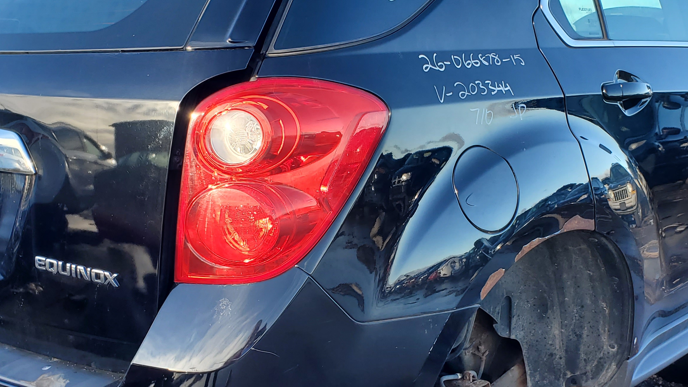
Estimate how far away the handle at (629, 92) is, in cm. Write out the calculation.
Opposite edges: (601, 94), (651, 88)
Real size ≈ 11.5 cm
Size in pixels = √((651 − 601)² + (94 − 88)²) = 50 px
Focal length ≈ 900 px
Depth = focal length × real size / size in pixels = 900 × 11.5 / 50 = 207.0 cm
